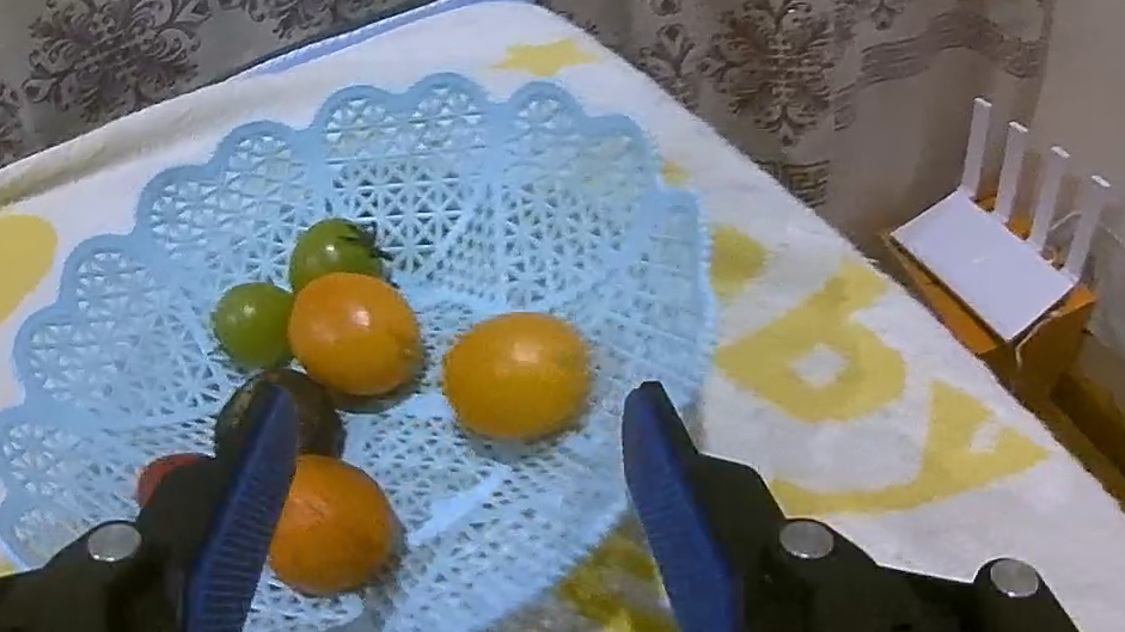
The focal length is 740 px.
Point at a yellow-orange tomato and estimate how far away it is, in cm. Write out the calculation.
Pixel: (352, 325)
Endpoints: (288, 334), (420, 334)
Apparent size = 420 - 288 = 132 px
Physical size: about 4.0 cm
Depth = focal length * physical size / apparent size = 740 * 4.0 / 132 = 22.4 cm
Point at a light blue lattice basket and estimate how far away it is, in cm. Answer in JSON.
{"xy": [524, 201], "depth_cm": 25.2}
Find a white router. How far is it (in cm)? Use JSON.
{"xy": [1002, 270], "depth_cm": 70.7}
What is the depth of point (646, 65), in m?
0.500
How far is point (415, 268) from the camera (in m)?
0.267
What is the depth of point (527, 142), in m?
0.249
